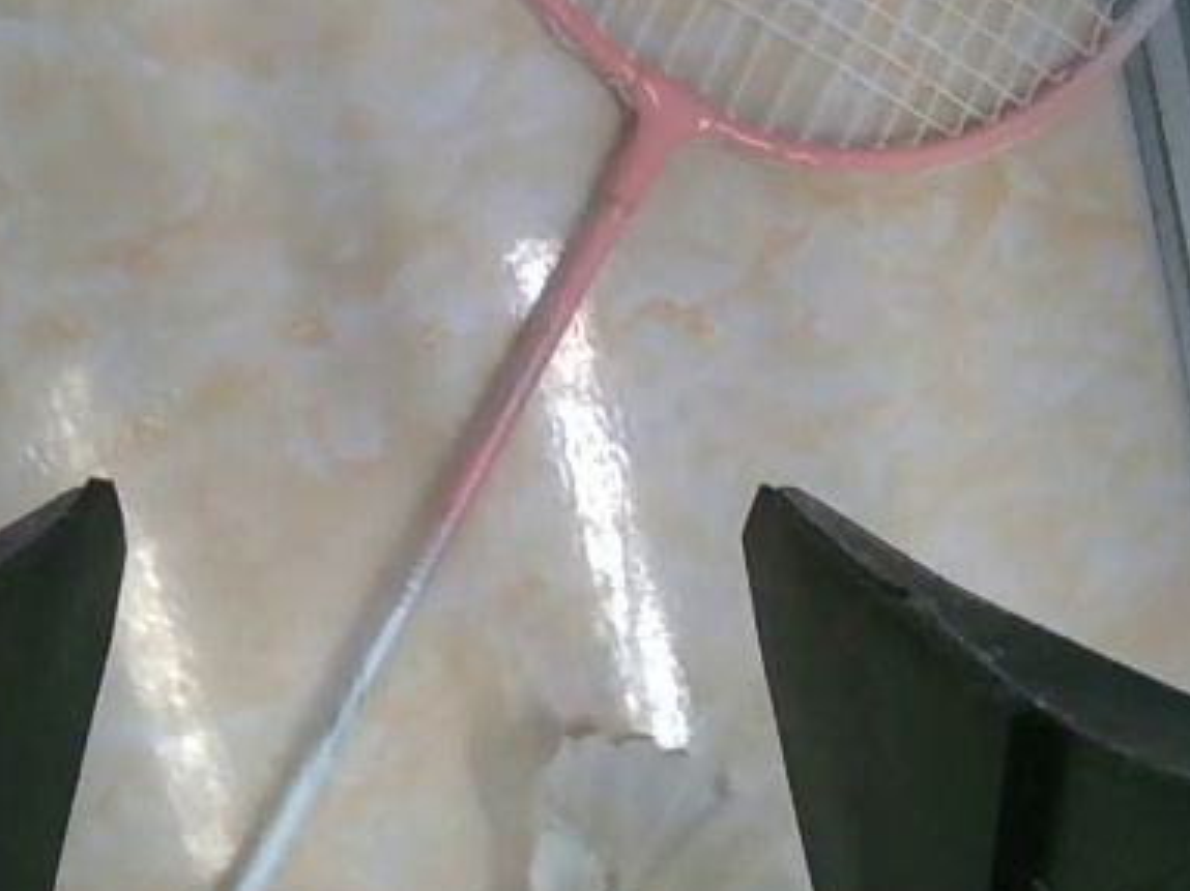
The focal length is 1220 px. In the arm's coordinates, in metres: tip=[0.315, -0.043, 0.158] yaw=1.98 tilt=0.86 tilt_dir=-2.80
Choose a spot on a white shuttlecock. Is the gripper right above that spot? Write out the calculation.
White shuttlecock: pixel (641, 842)
Going straight down, the gripper lands at: (392, 425)
Offset right in the image ≈ 0.063 m
Offset up in the image ≈ -0.106 m
Image right, in the arm's axes = (cos(yaw), sin(yaw)) = (cos(1.98), sin(1.98)) = (-0.398, 0.917)
Image up, in the arm's axes = (-sin(yaw), cos(yaw)) = (-0.917, -0.398)
Move = offset right × image right + offset up × image up = 0.063 × (-0.398, 0.917) + (-0.106) × (-0.917, -0.398) = (0.072, 0.100) m
Target = tip + move = (0.315, -0.043) + (0.072, 0.100) = (0.387, 0.057) m
Distance to move = √(0.072² + 0.100²) = 0.123 m
Lined up (within 0.02 m)? 0.123 ≥ 0.02, so no
